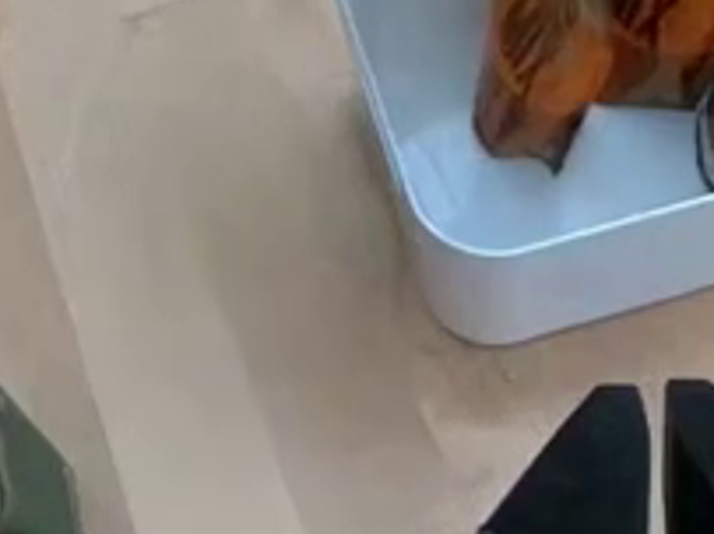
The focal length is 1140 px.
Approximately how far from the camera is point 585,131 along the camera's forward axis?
1.356ft

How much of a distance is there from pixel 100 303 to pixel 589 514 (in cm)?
33.5

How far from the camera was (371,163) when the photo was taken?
0.417 m

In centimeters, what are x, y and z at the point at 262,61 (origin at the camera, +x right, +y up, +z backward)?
(-3.4, 7.8, -43.9)

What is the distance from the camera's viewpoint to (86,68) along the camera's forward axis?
0.440 meters

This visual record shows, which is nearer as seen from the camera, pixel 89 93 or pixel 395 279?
pixel 395 279

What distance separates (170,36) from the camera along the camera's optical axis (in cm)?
44.6

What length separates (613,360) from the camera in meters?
0.377

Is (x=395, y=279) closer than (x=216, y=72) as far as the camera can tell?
Yes

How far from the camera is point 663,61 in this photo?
391mm

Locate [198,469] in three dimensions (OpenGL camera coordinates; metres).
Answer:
(-0.047, -0.062, -0.368)

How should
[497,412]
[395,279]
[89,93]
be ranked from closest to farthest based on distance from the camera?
[497,412] < [395,279] < [89,93]

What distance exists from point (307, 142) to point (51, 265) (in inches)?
3.81

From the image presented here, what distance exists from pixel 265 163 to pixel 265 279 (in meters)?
0.047

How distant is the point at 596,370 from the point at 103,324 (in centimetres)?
16.3

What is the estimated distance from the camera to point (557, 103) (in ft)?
1.225

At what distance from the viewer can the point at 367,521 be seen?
14.07 inches

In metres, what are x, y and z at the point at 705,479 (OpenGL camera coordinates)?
(0.025, -0.015, -0.081)

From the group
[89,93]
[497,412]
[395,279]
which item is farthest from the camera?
[89,93]

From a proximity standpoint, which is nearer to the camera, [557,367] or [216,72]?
[557,367]

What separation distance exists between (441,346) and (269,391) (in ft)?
0.189

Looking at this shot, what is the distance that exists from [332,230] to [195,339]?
0.195 feet

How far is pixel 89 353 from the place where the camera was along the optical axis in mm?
388
